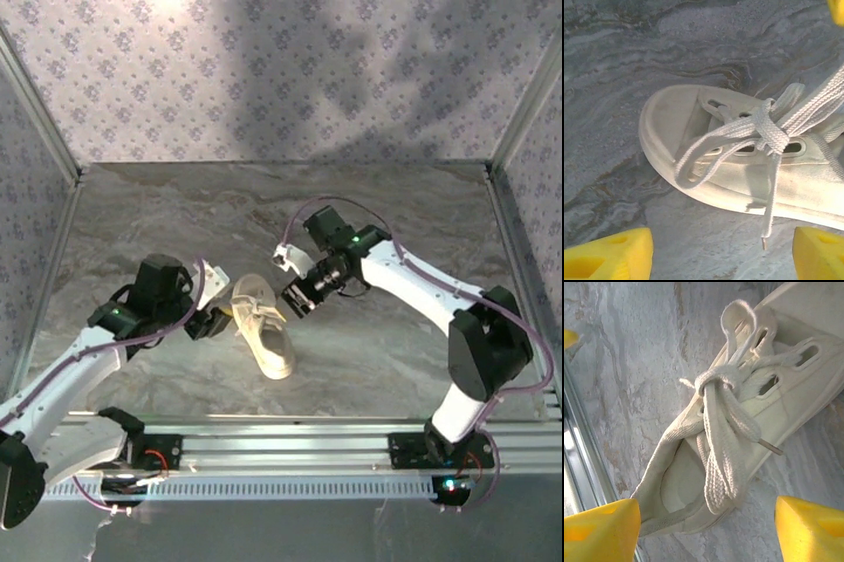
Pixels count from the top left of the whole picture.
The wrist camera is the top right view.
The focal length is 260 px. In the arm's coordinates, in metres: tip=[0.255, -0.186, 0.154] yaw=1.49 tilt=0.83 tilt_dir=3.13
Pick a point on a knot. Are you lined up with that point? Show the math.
Knot: pixel (771, 136)
Spot straight below the gripper: (734, 246)
Offset right in the picture ≈ 0.026 m
Offset up in the picture ≈ 0.060 m
Picture right, in the arm's axes = (cos(yaw), sin(yaw)) = (cos(1.49), sin(1.49)) = (0.081, 0.997)
Picture up, in the arm's axes = (-sin(yaw), cos(yaw)) = (-0.997, 0.081)
Move = offset right × picture right + offset up × picture up = 0.026 × (0.081, 0.997) + 0.060 × (-0.997, 0.081) = (-0.058, 0.031) m
New position = tip + move = (0.255, -0.186) + (-0.058, 0.031) = (0.197, -0.155) m
Length of the move = √((-0.058)² + 0.031²) = 0.066 m
Lined up (within 0.02 m)? 0.066 ≥ 0.02, so no
